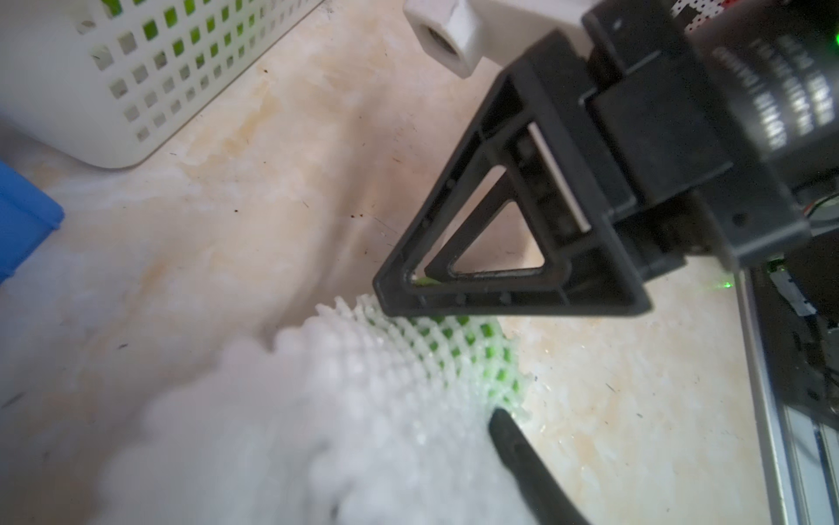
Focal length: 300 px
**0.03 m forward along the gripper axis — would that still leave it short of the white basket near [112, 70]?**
Yes

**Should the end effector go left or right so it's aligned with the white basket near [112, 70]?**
Left

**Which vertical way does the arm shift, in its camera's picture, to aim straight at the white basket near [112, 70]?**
Up

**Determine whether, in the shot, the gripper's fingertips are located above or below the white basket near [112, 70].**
Below

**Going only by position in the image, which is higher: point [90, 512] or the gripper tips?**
The gripper tips

